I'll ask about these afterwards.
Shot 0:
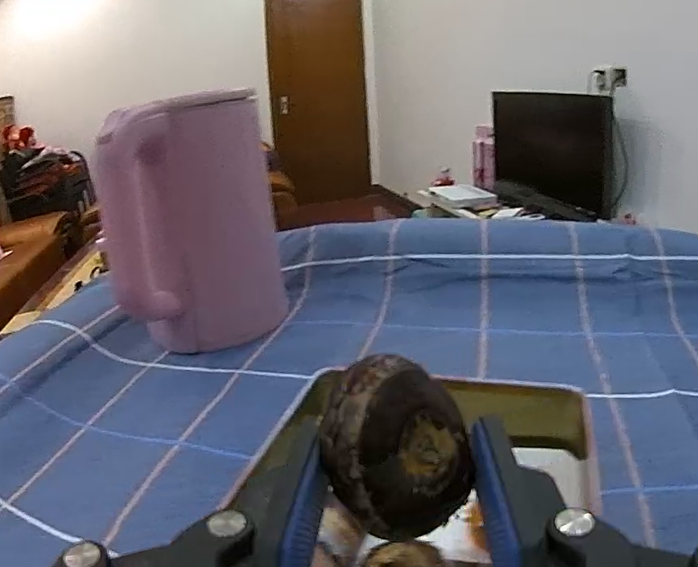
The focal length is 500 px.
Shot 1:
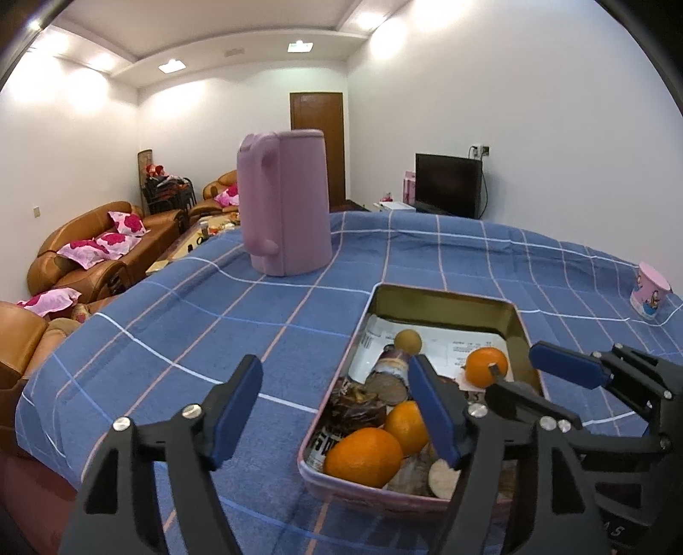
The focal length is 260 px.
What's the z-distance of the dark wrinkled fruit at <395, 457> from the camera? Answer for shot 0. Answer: ~10 cm
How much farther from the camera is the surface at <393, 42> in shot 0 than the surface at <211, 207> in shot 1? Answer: 67 cm
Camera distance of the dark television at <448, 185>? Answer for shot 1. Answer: ~165 cm
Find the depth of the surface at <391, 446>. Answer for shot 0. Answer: ~10 cm
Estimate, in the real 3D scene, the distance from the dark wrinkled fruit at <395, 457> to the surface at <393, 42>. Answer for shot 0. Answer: ~407 cm
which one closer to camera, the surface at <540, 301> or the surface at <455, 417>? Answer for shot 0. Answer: the surface at <455, 417>
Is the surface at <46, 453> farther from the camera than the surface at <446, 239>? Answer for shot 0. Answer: nope
